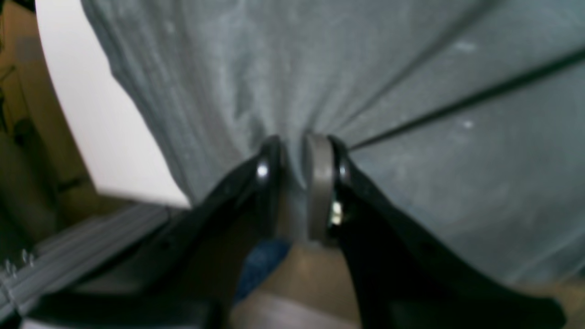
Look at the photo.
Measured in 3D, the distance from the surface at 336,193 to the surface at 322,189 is 0.2 inches.
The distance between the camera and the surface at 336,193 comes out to 3.7 inches.
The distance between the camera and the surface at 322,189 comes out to 3.7 inches.
